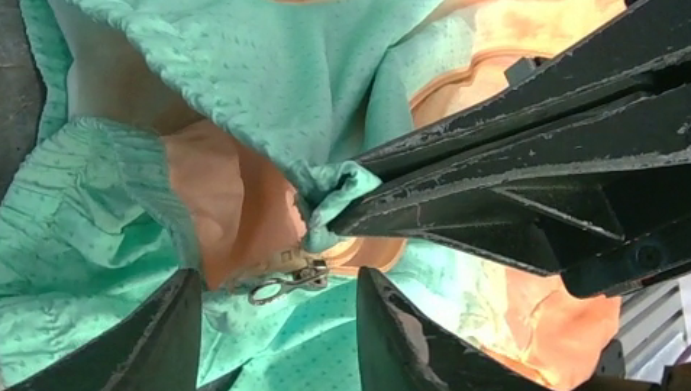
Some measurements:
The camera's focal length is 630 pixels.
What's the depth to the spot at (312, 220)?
143 mm

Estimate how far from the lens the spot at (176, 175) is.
212 mm

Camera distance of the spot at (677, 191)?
163 mm

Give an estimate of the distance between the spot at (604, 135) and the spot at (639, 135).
7 mm

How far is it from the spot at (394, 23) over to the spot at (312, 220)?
227 mm

